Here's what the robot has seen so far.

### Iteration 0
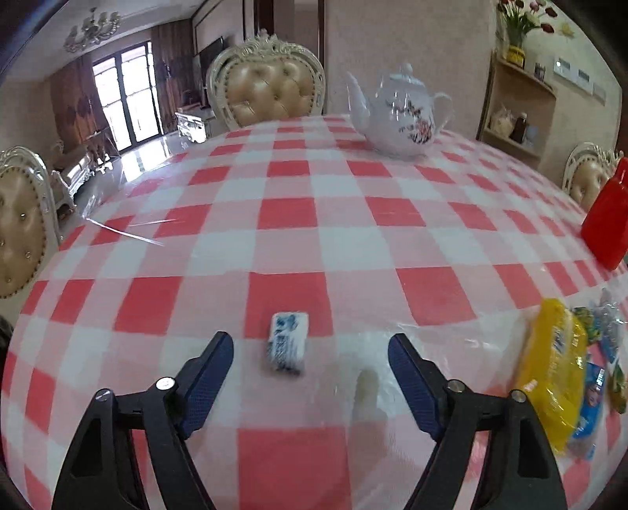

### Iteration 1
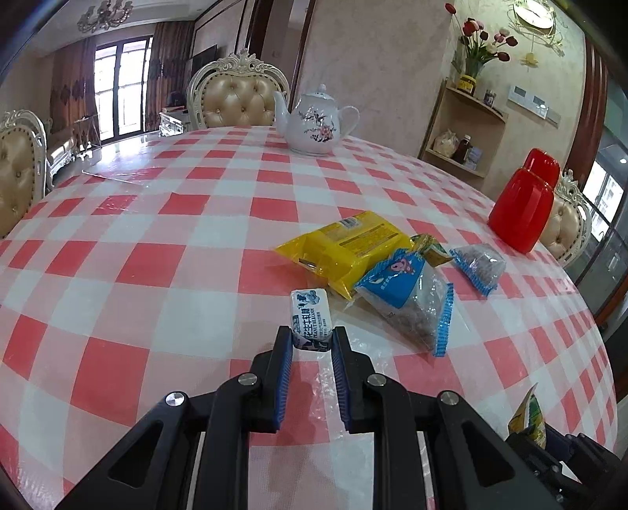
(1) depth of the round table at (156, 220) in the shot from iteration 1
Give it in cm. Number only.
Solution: 22.3
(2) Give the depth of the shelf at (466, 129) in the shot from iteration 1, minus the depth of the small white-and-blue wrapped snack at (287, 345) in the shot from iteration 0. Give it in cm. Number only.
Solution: 74.9
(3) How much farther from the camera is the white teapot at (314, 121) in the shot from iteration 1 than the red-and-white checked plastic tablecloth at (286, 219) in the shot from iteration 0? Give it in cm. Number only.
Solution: 20.2
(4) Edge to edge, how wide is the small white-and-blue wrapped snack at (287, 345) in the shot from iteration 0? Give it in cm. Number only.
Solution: 2.0
